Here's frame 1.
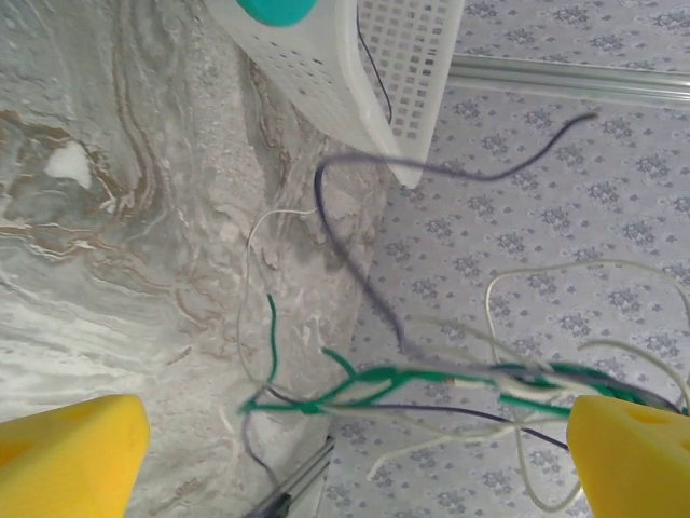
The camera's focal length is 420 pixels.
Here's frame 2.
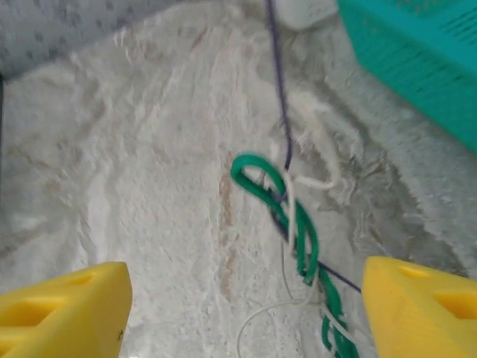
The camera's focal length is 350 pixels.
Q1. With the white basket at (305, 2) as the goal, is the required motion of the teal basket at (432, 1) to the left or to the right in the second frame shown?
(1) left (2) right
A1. (1)

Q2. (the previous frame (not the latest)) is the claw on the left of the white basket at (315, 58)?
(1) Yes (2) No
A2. (2)

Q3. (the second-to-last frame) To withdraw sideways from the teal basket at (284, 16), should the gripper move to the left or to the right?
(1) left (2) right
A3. (2)

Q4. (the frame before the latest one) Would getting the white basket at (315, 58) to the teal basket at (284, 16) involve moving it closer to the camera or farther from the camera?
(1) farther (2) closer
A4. (2)

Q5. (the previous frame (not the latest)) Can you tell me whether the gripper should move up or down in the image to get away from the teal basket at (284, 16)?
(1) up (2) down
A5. (2)

